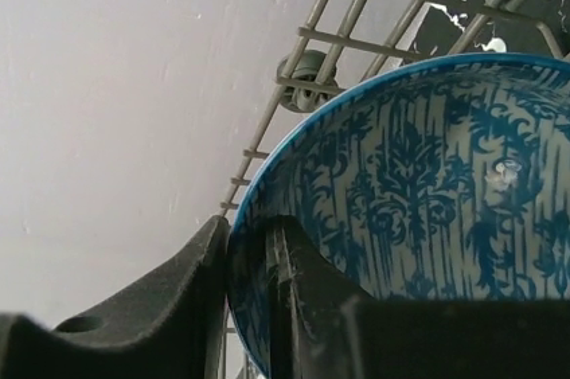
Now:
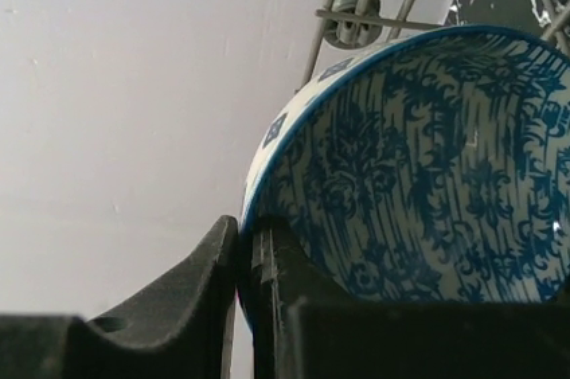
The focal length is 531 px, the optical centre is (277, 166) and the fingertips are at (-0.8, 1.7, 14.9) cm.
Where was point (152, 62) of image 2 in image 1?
[78, 83]
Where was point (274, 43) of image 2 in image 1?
[221, 75]
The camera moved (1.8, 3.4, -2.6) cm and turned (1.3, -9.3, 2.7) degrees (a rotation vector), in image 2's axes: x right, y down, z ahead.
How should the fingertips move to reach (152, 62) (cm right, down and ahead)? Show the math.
Same point in image 1: (78, 83)
Lens distortion: small
Without the rotation = (78, 83) rotated by (-1.3, 9.3, -2.7) degrees = (169, 106)
Parallax in y = 106 - 62 = 44 px
Pixels from centre = 106 - 166 = -60 px
Depth = (focal length · move down - pixels from centre · move ahead) / parallax = (531 · 3.4 - (-60) · (-2.6)) / 44 = (1805.4 - 156) / 44 = 1649.4 / 44 = 37.5 cm
Right of the camera = (x - centre x) · depth / focal length = (152 - 277) · 37.5 / 531 = -8.8 cm
Down from the camera = (y - centre y) · depth / focal length = (62 - 166) · 37.5 / 531 = -7.3 cm
From the fingertips = (right, down, depth) - fingertips = (-8.8, -7.3, 37.5) - (-0.8, 1.7, 14.9) = (-8.0, -9.0, 22.6) cm
Between the fingers? no
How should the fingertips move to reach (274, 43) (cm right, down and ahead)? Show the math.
Same point in image 1: (221, 75)
Lens distortion: small
Without the rotation = (221, 75) rotated by (-1.3, 9.3, -2.7) degrees = (304, 88)
Parallax in y = 88 - 43 = 45 px
Pixels from centre = 88 - 166 = -78 px
Depth = (focal length · move down - pixels from centre · move ahead) / parallax = (531 · 3.4 - (-78) · (-2.6)) / 45 = (1805.4 - 202.8) / 45 = 1602.6 / 45 = 35.6 cm
Right of the camera = (x - centre x) · depth / focal length = (274 - 277) · 35.6 / 531 = -0.2 cm
Down from the camera = (y - centre y) · depth / focal length = (43 - 166) · 35.6 / 531 = -8.2 cm
From the fingertips = (right, down, depth) - fingertips = (-0.2, -8.2, 35.6) - (-0.8, 1.7, 14.9) = (0.6, -9.9, 20.7) cm
Between the fingers? no
